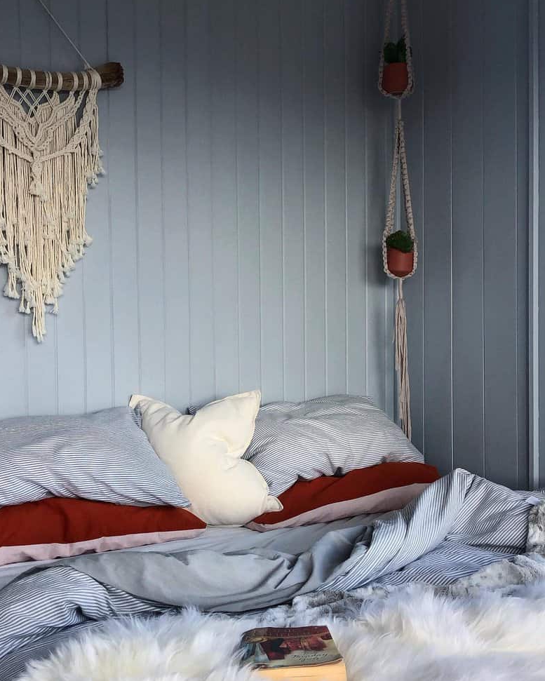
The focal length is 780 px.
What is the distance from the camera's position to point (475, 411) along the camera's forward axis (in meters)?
2.89

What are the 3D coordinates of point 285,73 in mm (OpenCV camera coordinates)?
(51, -1012, 2937)

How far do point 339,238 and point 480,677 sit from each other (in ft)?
7.07

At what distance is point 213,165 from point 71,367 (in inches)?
34.6

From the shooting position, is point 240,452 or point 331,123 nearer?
point 240,452

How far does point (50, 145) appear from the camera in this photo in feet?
7.92

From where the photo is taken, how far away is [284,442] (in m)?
2.41

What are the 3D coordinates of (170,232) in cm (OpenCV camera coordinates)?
(-35, -37, 268)

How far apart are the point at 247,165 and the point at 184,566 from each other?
5.61 ft

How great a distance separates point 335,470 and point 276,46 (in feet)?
5.22

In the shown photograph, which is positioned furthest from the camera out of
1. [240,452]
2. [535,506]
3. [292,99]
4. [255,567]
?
[292,99]

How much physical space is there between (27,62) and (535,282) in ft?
5.86

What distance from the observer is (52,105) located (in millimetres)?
2412

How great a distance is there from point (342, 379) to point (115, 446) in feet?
3.94

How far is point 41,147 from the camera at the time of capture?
2.39 m

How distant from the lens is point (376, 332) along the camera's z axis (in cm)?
318

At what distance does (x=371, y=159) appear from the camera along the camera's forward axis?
10.4 ft

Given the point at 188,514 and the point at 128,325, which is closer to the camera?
the point at 188,514

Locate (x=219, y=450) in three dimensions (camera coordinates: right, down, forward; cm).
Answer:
(-15, 32, 230)

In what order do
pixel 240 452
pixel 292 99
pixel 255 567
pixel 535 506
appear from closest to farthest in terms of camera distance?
pixel 255 567
pixel 535 506
pixel 240 452
pixel 292 99

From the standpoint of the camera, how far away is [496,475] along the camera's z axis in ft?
9.26

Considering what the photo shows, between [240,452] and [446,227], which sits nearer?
[240,452]

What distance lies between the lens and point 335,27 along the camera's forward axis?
305 cm
